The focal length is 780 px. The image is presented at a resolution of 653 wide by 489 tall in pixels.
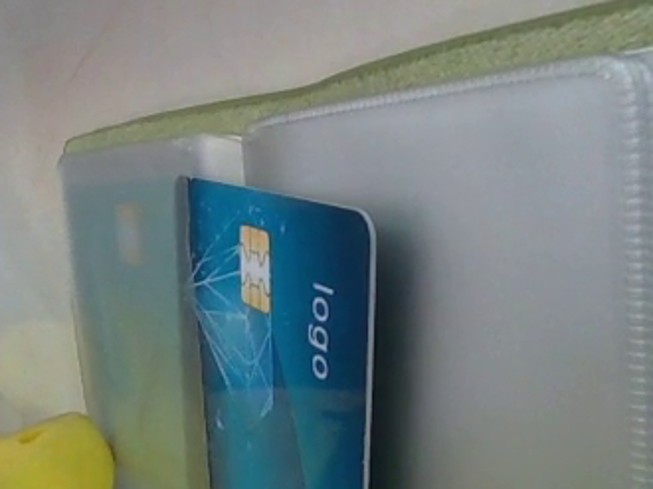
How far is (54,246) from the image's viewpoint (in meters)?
0.192

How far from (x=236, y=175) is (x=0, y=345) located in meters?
0.146

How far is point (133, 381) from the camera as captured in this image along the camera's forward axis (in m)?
0.145

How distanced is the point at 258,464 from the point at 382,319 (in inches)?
1.15

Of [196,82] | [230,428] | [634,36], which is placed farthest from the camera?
[196,82]

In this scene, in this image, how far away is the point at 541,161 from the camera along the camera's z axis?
78 millimetres

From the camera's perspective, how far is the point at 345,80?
0.358 feet

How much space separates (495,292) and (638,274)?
0.016m

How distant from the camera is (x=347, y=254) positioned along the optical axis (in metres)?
0.091

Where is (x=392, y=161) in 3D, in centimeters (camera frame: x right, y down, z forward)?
(0.8, -1.0, 9.3)

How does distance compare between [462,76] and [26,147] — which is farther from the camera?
[26,147]

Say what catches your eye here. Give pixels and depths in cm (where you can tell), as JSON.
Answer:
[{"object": "blue credit card", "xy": [283, 392], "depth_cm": 10.1}, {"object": "clear pockets", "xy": [511, 353]}]

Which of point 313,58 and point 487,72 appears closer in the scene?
point 487,72

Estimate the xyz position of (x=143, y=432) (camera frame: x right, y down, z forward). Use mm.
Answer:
(-34, 36, 145)

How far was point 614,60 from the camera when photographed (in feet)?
0.235

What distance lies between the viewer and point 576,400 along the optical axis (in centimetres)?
8.0

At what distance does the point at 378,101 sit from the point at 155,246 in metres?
0.054

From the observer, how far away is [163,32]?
0.477 ft
